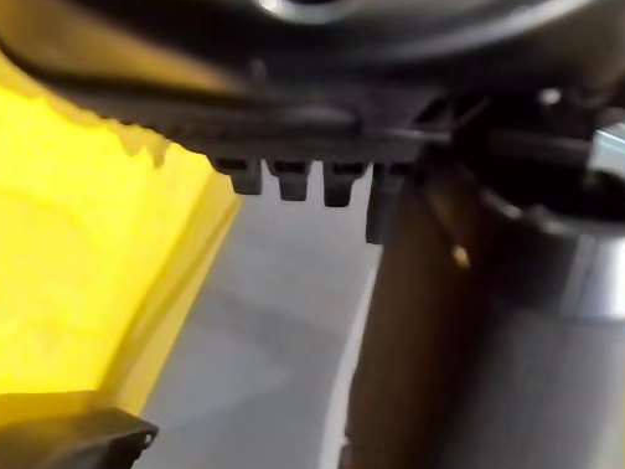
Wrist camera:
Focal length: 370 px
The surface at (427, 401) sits 2 inches from the camera.
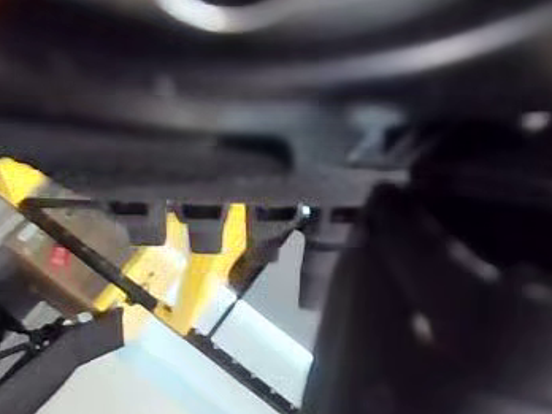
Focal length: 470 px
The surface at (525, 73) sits 2 inches from the camera.
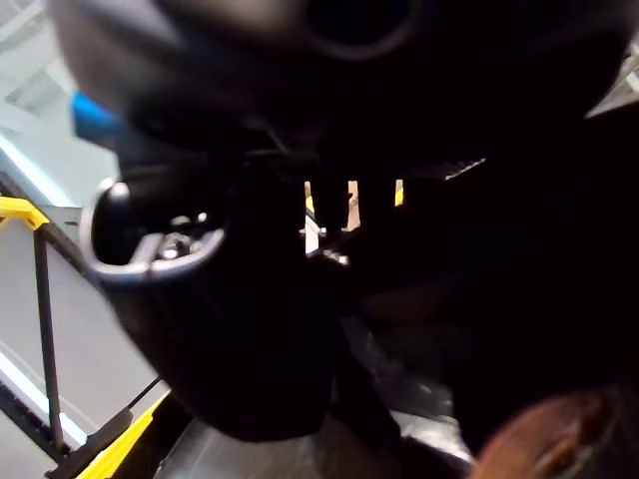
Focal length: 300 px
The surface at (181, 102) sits 2 inches from the camera.
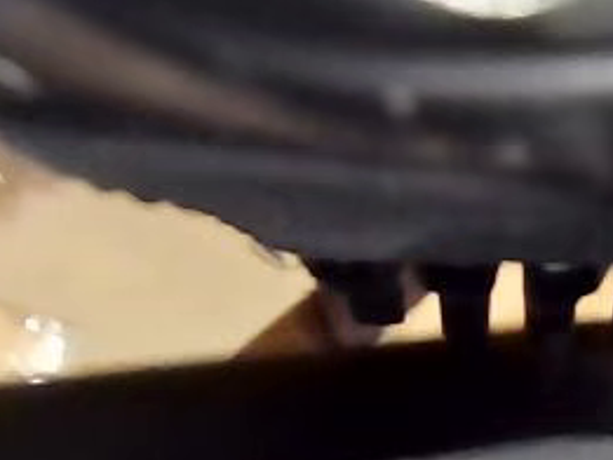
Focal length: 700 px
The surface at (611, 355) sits 4 inches from the camera.
